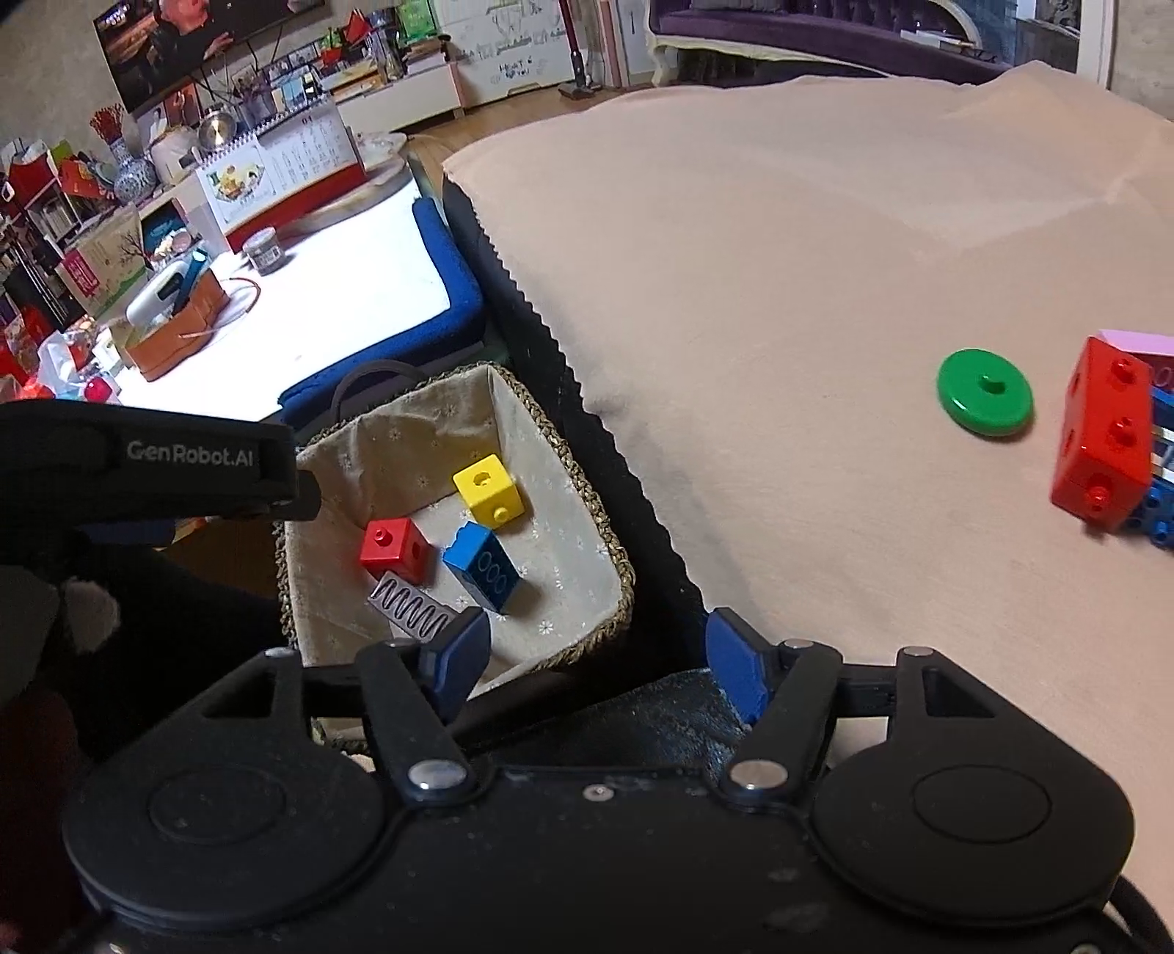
- direct distance the hollow blue brick seen at (478,561)–the yellow cube seen at (491,494): 6.7 cm
- width of the yellow cube in scene: 3.5 cm
- width (the hollow blue brick seen at (478,561)): 3.3 cm
- estimated depth of the hollow blue brick seen at (478,561): 31.2 cm
